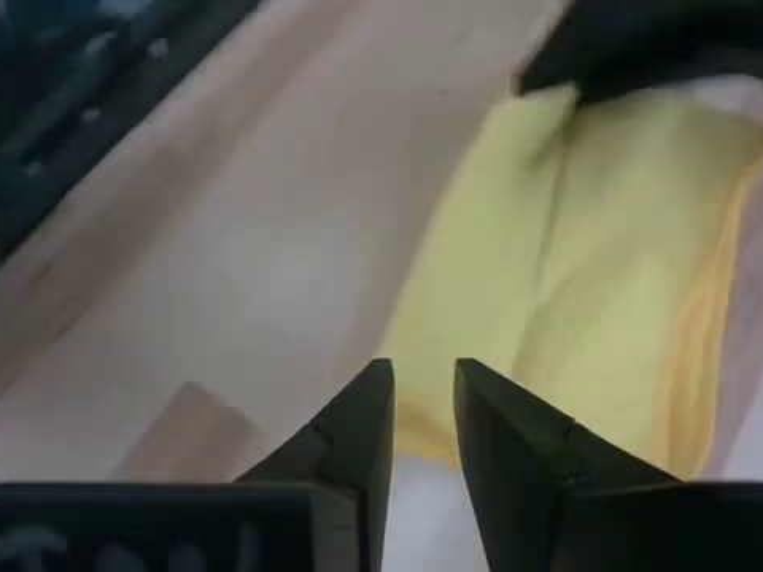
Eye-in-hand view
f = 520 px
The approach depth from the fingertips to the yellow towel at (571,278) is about 7.4 centimeters.
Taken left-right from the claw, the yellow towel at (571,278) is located 5.8 centimeters to the right.
